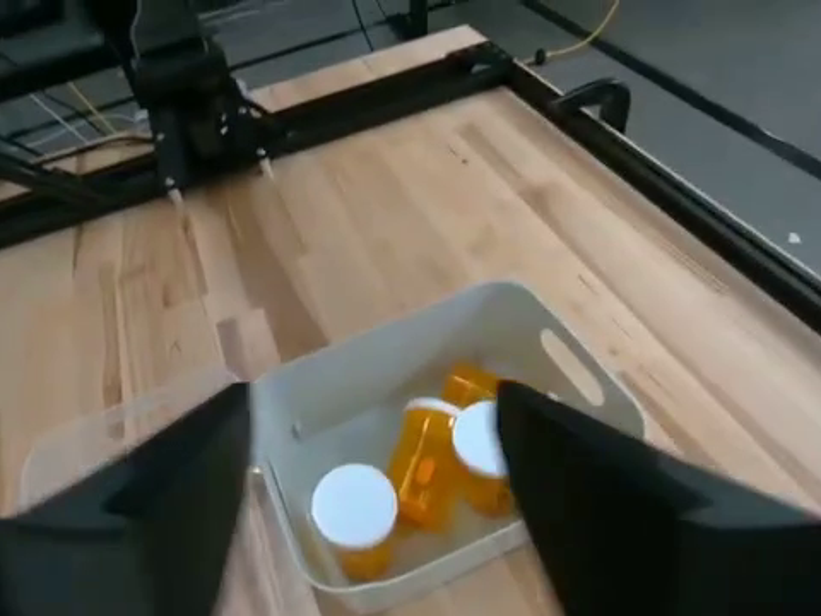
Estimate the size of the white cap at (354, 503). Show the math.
True span ≈ 4.2 cm
Endpoints: (354, 464), (354, 548)
Apparent span = 548 - 464 = 84 px
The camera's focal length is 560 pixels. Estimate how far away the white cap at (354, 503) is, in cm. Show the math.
Distance = focal length · true span / apparent span = 560 · 4.2 / 84 = 28.0 cm
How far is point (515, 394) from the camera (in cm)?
9.9
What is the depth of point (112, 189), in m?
0.621
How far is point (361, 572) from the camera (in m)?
0.309
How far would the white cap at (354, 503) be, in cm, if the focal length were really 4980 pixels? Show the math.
Distance = focal length · true span / apparent span = 4980 · 4.2 / 84 = 249.0 cm
